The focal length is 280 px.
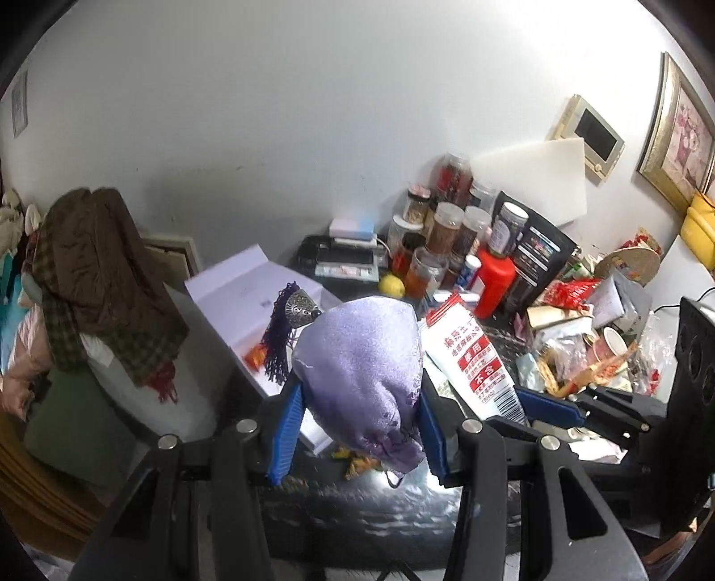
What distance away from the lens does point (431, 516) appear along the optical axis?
32.4 cm

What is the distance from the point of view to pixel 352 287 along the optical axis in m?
0.641

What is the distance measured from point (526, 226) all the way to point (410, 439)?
1.993 feet

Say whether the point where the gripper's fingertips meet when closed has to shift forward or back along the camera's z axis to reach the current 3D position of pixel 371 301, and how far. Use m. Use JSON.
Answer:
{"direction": "back", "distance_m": 0.020}

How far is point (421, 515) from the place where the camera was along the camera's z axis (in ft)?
1.068

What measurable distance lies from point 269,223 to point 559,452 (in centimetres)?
82.8

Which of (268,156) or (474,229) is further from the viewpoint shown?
(268,156)

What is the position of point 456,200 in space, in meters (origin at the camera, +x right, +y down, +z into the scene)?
(0.240, -0.246, 0.602)

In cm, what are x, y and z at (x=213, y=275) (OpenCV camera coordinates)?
(-34.2, -6.4, 59.5)

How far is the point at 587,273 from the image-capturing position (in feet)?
2.091

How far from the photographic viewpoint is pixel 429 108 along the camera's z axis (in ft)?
1.615

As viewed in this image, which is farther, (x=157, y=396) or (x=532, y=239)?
(x=157, y=396)

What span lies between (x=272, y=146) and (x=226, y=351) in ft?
2.019

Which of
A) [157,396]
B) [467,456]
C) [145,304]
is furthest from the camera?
[145,304]

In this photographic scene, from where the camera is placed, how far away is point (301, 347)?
0.336ft

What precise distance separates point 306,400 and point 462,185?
631mm

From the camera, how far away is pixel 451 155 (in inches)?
21.17

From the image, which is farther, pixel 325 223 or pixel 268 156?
pixel 325 223

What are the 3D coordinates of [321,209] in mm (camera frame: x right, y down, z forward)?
(-96, -256, 721)

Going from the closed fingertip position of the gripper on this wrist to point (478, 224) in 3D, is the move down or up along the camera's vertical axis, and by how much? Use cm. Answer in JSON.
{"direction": "up", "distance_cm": 19.2}

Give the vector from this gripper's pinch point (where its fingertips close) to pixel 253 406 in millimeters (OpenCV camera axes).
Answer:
(-175, 141, 291)

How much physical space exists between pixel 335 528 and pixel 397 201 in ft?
2.363

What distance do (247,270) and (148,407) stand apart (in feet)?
1.712

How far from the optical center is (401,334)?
10.6 cm

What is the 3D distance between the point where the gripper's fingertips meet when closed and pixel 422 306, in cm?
47.5

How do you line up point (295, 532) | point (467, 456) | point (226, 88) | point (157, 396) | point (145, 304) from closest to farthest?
point (467, 456), point (295, 532), point (226, 88), point (157, 396), point (145, 304)

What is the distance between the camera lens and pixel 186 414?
2.043ft
